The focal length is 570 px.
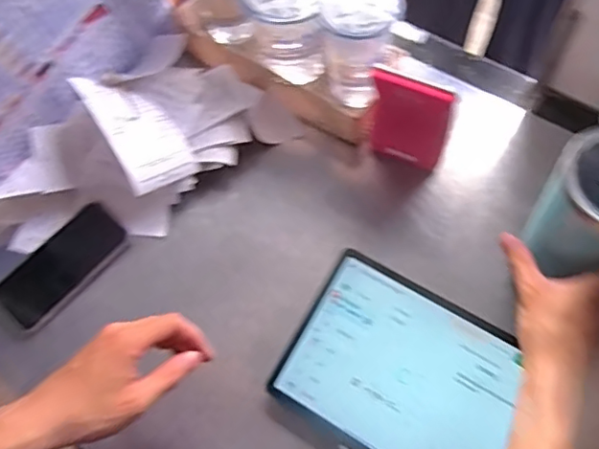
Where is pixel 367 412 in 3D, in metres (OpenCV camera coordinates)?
(0.067, 0.177, 0.567)

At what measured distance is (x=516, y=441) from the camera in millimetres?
421

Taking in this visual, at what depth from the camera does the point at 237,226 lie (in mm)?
675

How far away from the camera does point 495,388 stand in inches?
21.46

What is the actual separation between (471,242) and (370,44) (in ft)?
0.868

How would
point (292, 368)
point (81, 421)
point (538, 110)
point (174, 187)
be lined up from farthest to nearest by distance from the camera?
point (538, 110)
point (174, 187)
point (292, 368)
point (81, 421)

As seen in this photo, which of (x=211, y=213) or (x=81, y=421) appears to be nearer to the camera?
(x=81, y=421)

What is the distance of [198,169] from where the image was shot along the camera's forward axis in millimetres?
682

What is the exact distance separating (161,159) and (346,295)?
0.852 ft

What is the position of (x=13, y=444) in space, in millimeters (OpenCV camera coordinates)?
(-197, 151, 435)

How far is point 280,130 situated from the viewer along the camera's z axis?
72.0 cm

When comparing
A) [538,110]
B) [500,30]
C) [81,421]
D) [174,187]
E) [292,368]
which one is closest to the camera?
[81,421]

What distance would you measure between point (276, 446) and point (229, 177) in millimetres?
300

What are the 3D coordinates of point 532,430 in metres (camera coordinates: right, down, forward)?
(0.169, 0.147, 0.419)

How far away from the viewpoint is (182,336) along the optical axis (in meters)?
0.503

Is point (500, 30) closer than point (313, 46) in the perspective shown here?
No

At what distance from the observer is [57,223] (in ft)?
2.255

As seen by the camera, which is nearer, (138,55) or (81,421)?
(81,421)

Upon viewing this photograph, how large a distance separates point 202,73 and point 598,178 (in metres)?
0.481

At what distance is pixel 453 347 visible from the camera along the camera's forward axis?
1.861 ft

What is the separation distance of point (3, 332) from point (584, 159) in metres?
0.601

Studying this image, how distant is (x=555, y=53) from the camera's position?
2.316 ft

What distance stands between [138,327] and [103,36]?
1.244 feet
